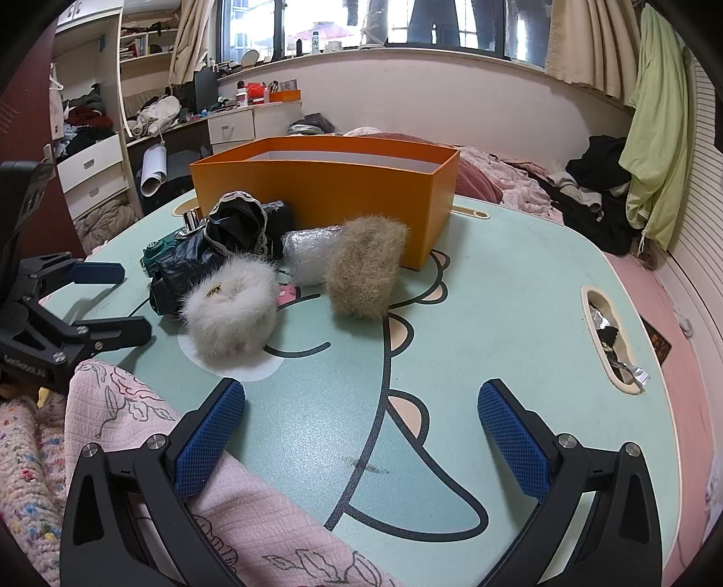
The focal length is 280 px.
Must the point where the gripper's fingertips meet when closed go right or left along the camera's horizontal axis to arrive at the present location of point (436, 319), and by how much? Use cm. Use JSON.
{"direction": "right", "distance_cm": 4.0}

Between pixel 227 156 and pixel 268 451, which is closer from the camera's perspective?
pixel 268 451

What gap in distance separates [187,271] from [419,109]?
1338 millimetres

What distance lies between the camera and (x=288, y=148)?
0.974ft

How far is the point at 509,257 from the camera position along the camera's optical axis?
0.208 meters

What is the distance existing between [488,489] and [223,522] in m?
0.094

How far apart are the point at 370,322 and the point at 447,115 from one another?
4.205 ft

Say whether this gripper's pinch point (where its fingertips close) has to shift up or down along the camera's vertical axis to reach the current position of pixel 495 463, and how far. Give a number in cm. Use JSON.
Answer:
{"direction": "down", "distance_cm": 2.9}

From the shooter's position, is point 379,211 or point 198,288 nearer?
point 198,288

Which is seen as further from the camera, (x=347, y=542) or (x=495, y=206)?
(x=495, y=206)

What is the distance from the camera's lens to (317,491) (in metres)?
0.082

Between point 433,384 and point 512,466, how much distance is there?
0.182ft

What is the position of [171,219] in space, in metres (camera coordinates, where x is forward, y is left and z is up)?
(0.270, 0.238, 0.106)

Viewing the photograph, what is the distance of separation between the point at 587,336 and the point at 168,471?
22.5cm

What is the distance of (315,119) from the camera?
120.1 centimetres

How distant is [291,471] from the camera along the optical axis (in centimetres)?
8.6

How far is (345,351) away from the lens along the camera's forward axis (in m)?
0.134

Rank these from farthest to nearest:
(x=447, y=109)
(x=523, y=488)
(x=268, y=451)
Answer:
1. (x=447, y=109)
2. (x=268, y=451)
3. (x=523, y=488)

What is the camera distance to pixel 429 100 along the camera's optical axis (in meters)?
1.001

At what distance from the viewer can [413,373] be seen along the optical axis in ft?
0.415

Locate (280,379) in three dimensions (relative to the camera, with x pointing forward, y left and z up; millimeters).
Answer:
(118, 38, -34)

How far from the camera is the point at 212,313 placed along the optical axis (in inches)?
4.42

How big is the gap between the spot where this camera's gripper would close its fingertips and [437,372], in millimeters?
34

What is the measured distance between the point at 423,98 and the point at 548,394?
1359 millimetres

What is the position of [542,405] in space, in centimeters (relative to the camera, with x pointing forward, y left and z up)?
(10.9, -8.8, -5.0)

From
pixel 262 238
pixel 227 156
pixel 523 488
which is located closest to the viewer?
pixel 523 488

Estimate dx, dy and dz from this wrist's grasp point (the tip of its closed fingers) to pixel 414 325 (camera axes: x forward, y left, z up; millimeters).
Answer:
(21, -26, 25)
